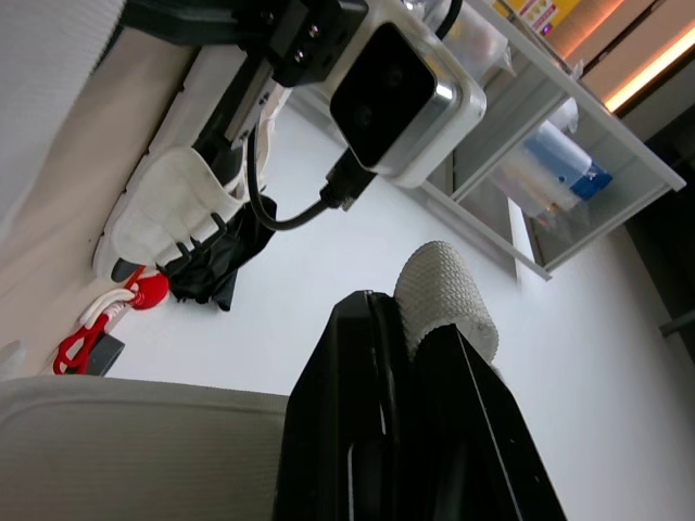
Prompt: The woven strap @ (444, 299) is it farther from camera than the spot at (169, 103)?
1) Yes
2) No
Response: 2)

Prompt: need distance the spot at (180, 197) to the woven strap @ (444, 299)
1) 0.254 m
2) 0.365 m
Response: 1)

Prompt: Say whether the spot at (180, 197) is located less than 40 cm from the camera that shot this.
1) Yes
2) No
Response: 1)

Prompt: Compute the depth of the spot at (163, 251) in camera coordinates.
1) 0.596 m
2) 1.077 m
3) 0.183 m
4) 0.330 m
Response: 4)

